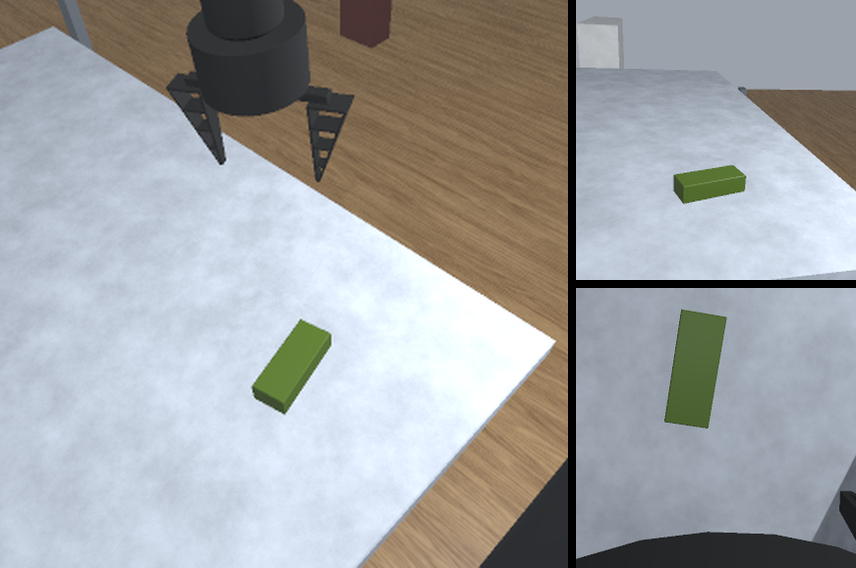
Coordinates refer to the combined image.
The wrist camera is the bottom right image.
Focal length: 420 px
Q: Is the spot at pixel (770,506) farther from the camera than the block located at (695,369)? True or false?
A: True.
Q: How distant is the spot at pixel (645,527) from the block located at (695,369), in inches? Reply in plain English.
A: The vector from the block located at (695,369) to the spot at pixel (645,527) has a length of 6.9 in.
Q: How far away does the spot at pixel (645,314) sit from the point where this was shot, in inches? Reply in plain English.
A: From the viewpoint of this photo, the spot at pixel (645,314) is 15.2 in away.
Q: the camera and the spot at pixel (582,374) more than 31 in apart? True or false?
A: False.
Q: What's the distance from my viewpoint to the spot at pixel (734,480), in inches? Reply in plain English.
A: The camera is separated from the spot at pixel (734,480) by 17.1 in.
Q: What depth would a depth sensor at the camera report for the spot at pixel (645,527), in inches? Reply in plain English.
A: The range from the camera to the spot at pixel (645,527) is 17.4 in.
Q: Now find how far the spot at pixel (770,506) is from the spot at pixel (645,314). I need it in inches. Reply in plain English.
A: From the spot at pixel (645,314) to the spot at pixel (770,506) it is 9.0 in.
